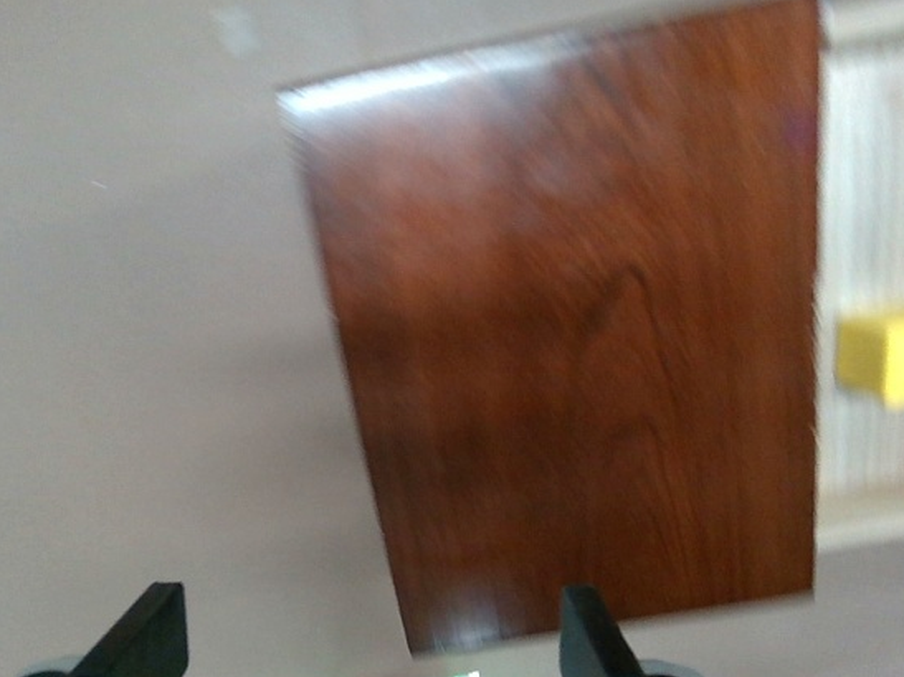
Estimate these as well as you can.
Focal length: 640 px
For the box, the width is 250 mm.
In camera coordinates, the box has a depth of 344 mm.
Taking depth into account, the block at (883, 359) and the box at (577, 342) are 233 mm apart.
